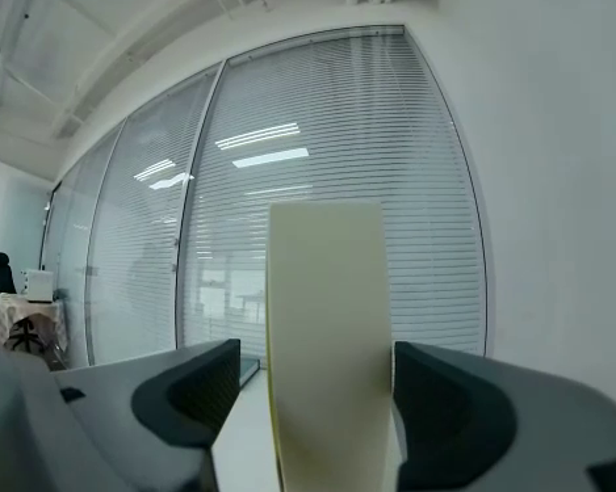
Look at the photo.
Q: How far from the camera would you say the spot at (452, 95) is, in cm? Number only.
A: 53.4
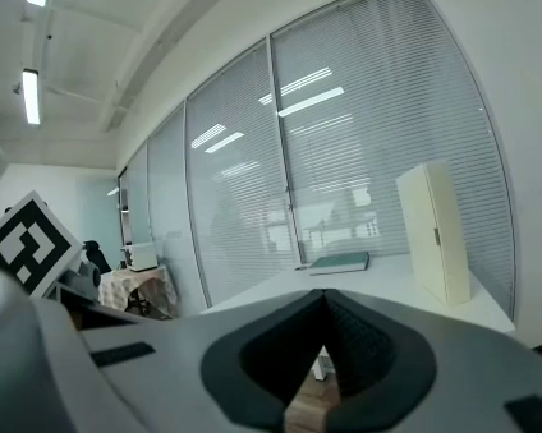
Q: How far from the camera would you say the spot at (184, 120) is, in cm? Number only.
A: 184.0
